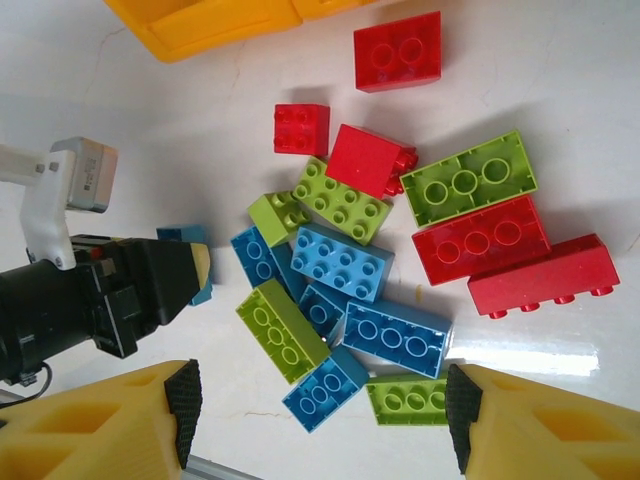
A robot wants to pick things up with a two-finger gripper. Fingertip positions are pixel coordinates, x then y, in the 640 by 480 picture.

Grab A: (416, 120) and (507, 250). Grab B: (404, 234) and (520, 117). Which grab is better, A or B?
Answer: B

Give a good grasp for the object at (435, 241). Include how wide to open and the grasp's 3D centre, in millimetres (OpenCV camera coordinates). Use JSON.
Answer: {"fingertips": [[406, 222], [559, 206]], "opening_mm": 82, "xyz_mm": [90, -14, 223]}

